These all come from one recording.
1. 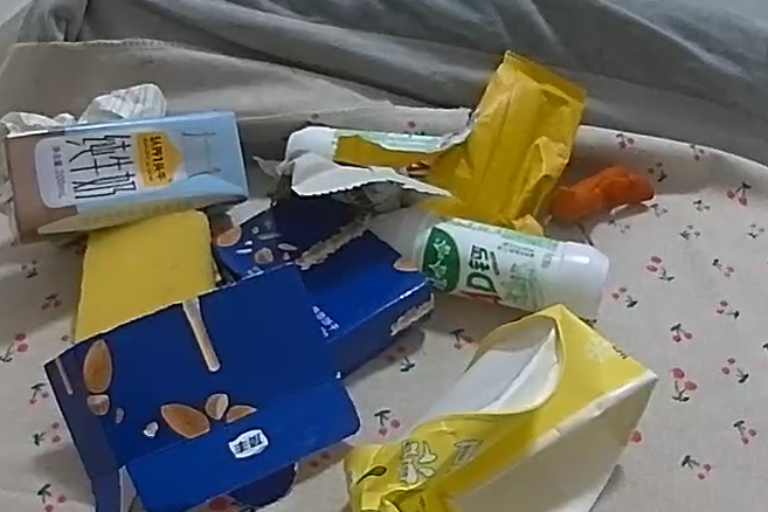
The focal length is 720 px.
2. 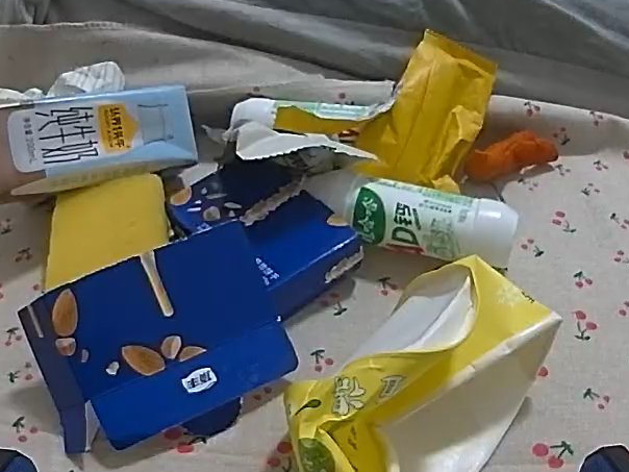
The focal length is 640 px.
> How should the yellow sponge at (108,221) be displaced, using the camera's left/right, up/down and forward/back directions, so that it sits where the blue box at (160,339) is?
38 mm to the right, then 51 mm down, then 48 mm back
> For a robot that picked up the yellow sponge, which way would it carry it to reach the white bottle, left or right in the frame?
right
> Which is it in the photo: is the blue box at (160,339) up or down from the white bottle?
down
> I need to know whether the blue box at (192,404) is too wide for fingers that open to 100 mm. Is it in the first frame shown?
no
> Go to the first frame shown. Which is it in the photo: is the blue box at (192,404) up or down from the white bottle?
down
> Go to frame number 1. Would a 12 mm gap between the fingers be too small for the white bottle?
yes
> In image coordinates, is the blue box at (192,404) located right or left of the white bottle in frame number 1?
left
